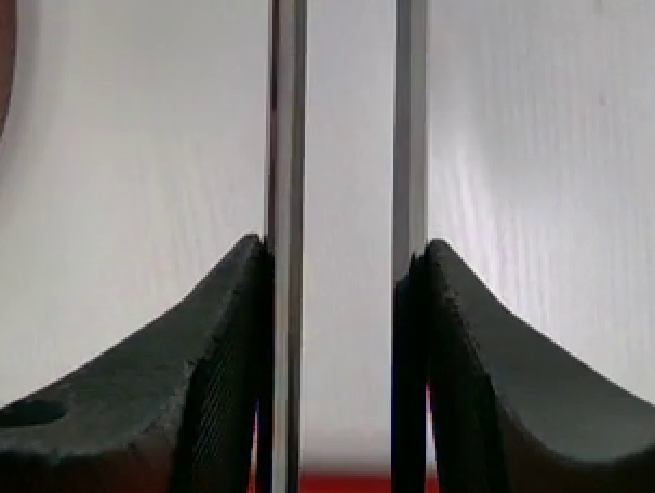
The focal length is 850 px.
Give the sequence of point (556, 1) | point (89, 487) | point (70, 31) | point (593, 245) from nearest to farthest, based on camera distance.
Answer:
point (89, 487), point (556, 1), point (593, 245), point (70, 31)

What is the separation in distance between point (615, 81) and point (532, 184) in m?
0.040

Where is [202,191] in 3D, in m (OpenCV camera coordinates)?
(-0.042, -0.019, 0.289)

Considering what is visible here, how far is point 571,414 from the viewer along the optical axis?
0.264 feet

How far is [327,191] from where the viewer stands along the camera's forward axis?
277 millimetres

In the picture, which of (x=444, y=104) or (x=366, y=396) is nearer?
(x=444, y=104)

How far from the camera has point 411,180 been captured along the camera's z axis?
0.268m

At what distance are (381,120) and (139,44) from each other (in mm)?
85

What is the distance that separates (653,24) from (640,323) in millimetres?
93

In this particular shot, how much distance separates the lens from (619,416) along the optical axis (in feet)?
0.262

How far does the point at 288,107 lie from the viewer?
271mm

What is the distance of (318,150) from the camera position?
0.273 metres

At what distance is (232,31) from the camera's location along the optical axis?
26.7cm

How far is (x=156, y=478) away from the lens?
6.6 centimetres

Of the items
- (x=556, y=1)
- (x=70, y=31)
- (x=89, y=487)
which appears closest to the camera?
(x=89, y=487)

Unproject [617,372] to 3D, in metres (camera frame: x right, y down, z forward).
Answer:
(0.093, 0.040, 0.273)

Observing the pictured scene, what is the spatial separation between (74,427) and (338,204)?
0.205 metres

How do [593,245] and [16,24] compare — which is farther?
[16,24]

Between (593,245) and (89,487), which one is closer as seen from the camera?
(89,487)

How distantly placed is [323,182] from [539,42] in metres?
0.082

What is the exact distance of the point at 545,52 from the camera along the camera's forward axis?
24.4 cm

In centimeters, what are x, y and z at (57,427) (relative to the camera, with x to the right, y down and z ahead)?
(-2.3, 1.5, 7.6)
